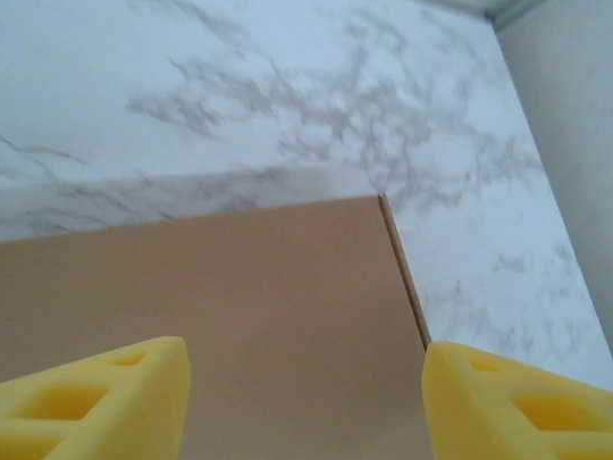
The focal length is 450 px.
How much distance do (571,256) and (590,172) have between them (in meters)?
0.12

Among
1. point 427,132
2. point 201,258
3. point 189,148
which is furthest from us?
point 427,132

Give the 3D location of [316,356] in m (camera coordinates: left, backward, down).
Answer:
(-0.006, -0.265, 0.075)

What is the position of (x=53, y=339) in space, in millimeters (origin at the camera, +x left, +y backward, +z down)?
(111, -193, 48)

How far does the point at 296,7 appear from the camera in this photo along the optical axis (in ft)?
1.37

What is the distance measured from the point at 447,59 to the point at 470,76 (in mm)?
44

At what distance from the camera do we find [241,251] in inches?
9.98

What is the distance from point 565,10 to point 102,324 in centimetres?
71.4

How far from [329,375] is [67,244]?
0.527 ft

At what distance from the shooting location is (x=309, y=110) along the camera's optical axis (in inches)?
15.35

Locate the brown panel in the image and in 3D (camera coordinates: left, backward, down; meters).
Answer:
[225,317], at (0.044, -0.240, 0.047)

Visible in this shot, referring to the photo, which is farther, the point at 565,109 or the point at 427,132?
the point at 565,109

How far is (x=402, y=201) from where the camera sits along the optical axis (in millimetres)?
427

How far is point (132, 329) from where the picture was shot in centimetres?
21.2

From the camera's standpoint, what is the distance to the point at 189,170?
1.009 feet

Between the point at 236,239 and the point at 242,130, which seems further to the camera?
the point at 242,130

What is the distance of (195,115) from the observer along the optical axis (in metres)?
0.32

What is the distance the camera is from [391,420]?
0.28 metres
